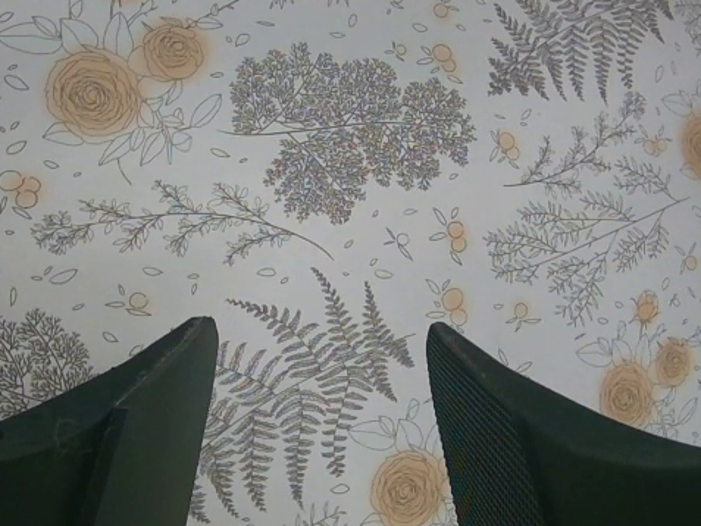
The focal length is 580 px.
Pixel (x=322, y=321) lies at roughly 0.276 metres from the camera.
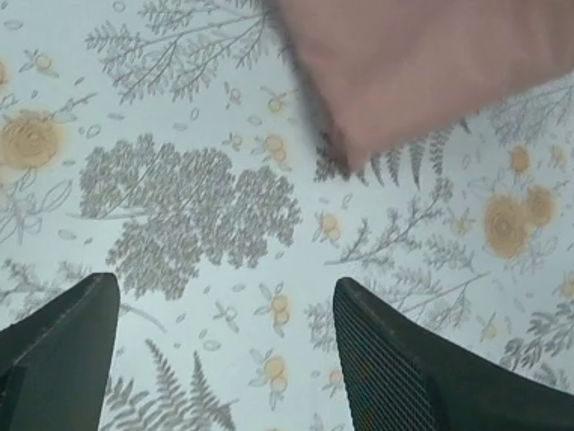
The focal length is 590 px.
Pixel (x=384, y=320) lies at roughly 0.112 metres from the camera.
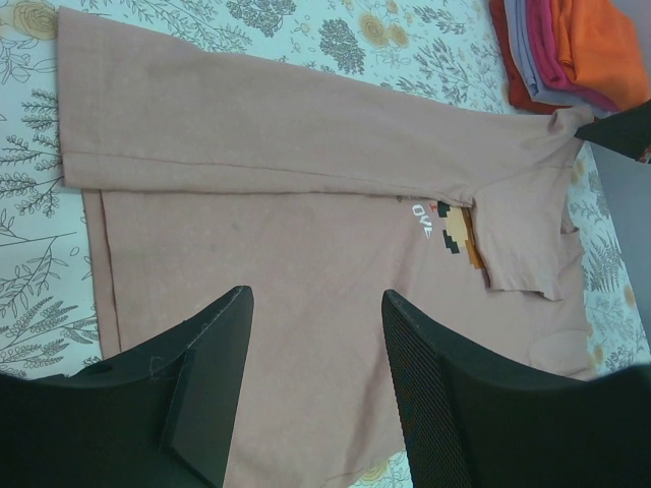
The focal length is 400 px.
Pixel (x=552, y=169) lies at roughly 0.554 metres from the camera.
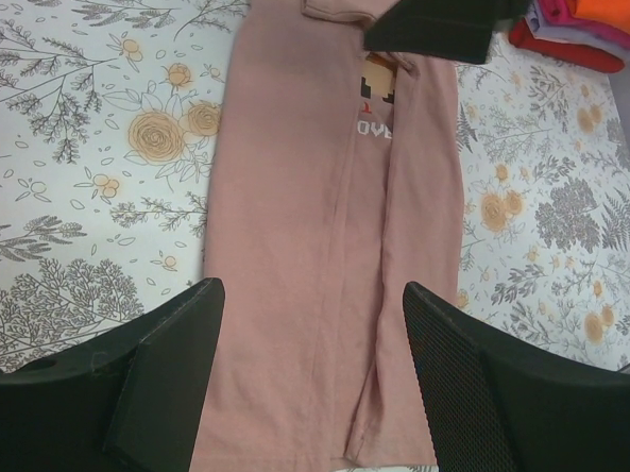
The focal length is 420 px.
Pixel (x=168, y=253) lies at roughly 0.295 metres from the camera.
